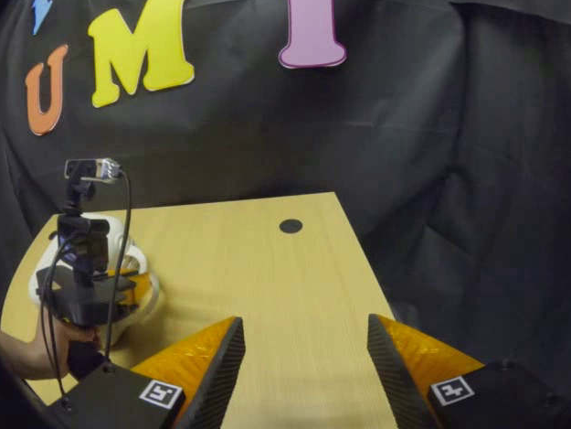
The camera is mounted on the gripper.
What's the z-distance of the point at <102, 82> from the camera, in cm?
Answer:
around 63.2 centimetres
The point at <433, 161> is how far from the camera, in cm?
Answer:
around 86.7 centimetres
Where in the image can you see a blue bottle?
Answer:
This photo doesn't show any blue bottle.
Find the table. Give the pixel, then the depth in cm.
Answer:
<287, 334>, 48.9 centimetres
